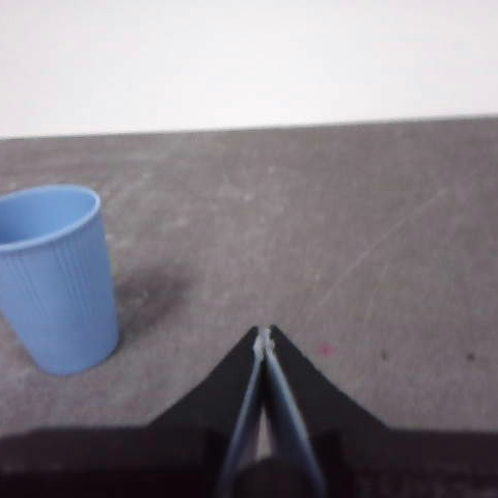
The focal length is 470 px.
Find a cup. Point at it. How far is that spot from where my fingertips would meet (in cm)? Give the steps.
Where the fingertips would meet: pixel (264, 337), depth ≈ 13.4 cm
Cup: pixel (33, 244), depth ≈ 24.5 cm
Ahead = object depth - fingertip depth = 24.5 - 13.4 = 11.1 cm
Right of the fingertips ≈ -12.0 cm
Down from the fingertips ≈ -2.8 cm
Distance = √(ahead² + right² + down²) = √(11.1² + (-12.0)² + (-2.8)²) = 16.6 cm
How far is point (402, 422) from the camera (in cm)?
25.4
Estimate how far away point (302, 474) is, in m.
0.079
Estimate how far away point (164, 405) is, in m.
0.278
